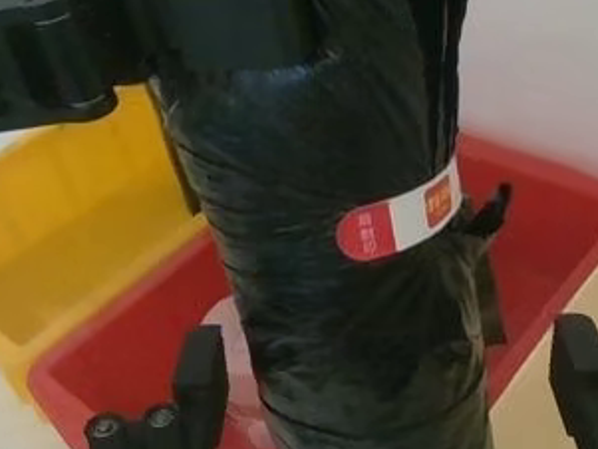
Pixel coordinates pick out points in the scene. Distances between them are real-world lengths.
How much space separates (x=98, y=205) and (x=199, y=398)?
41.3 centimetres

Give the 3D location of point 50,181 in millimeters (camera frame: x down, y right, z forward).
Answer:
(-29, -162, 525)

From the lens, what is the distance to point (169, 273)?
0.38 metres

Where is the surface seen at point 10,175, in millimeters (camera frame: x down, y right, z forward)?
(-31, -180, 504)

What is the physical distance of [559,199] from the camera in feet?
1.26

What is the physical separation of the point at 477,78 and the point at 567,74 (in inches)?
2.15

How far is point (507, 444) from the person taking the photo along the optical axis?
294 millimetres

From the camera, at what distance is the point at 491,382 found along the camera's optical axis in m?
0.30

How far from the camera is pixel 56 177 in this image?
20.71 inches

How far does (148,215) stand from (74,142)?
68mm

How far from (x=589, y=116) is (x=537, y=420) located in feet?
0.53

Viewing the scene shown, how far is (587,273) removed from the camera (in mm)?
329

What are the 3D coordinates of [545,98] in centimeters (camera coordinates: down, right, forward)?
(-6.6, 12.9, 39.9)

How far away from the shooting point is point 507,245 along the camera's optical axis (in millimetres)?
430

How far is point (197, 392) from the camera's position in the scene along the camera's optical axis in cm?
16.0

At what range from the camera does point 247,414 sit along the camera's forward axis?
12.94 inches
